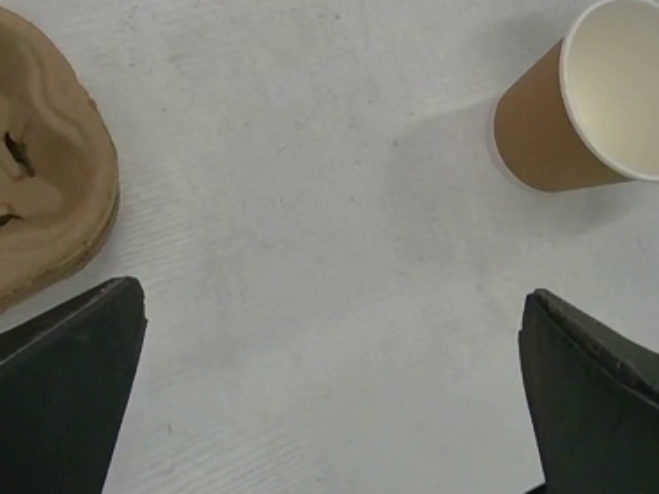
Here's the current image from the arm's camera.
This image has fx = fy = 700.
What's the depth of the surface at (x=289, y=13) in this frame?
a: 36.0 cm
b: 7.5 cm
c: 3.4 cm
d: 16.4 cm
a
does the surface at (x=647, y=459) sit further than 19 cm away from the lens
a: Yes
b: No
b
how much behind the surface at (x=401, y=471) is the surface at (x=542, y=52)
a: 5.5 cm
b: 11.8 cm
a
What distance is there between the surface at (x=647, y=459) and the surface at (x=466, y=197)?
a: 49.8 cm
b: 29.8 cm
b
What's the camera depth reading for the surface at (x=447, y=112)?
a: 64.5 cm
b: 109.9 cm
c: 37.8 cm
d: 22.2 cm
c
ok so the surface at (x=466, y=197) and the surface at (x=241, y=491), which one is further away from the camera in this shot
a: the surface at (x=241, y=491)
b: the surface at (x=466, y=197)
b
